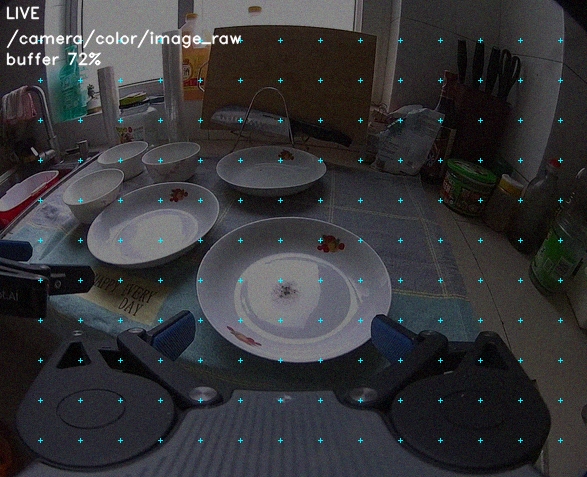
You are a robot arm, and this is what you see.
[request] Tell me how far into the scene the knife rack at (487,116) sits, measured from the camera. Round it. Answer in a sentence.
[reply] Measured from the camera, the knife rack at (487,116) is 15 inches away.
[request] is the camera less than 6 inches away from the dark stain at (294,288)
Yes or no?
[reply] no
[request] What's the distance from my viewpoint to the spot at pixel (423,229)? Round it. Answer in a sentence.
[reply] Measured from the camera, the spot at pixel (423,229) is 15 inches away.
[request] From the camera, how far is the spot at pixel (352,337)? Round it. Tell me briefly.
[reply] The depth of the spot at pixel (352,337) is 8 inches.
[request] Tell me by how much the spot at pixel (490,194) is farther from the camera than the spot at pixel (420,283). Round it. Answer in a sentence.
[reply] Subtracting the depth of the spot at pixel (420,283) from that of the spot at pixel (490,194) gives 4 inches.
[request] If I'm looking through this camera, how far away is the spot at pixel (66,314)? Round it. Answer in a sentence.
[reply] Relative to the camera, the spot at pixel (66,314) sits at a depth of 9 inches.
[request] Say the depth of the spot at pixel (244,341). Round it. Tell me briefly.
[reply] The depth of the spot at pixel (244,341) is 8 inches.
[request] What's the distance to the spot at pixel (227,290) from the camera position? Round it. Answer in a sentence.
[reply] Relative to the camera, the spot at pixel (227,290) sits at a depth of 10 inches.
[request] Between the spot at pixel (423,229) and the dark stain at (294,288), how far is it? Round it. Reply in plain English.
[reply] Straight-line distance, the dark stain at (294,288) to the spot at pixel (423,229): 9 inches.
